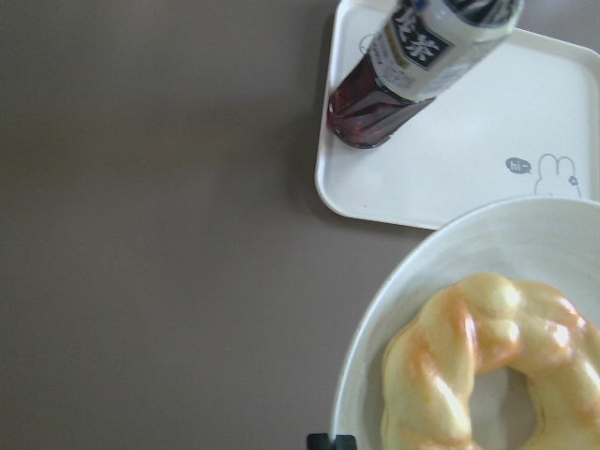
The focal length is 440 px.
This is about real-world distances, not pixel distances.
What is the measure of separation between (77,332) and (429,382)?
0.271 meters

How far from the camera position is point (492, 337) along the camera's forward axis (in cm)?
16.6

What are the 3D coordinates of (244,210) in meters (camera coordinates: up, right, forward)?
(0.015, -0.048, 0.370)

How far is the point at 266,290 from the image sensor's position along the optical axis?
365mm

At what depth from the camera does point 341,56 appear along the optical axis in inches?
16.39

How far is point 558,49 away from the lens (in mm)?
494

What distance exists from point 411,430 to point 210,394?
22.7cm

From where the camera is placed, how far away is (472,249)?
0.615 feet

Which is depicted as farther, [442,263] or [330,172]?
[330,172]

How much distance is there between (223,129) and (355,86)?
0.121 metres

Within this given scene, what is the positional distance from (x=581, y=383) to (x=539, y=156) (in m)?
0.352

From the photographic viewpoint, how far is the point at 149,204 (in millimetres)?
351

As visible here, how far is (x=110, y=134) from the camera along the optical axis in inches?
13.87

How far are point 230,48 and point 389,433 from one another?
1.126 ft

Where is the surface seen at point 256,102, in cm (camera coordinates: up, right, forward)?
(11.1, -3.9, 38.6)

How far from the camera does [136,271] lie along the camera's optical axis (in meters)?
0.340

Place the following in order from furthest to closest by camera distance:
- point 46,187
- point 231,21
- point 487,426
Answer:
point 231,21, point 46,187, point 487,426

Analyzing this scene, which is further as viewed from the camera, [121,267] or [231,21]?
[231,21]

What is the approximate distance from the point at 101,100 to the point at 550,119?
0.451 meters

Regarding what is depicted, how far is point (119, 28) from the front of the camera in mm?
368

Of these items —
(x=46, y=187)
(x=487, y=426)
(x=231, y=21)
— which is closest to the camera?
(x=487, y=426)

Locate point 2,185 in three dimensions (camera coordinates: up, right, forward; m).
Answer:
(0.032, -0.224, 0.326)

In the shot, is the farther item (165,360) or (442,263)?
(165,360)
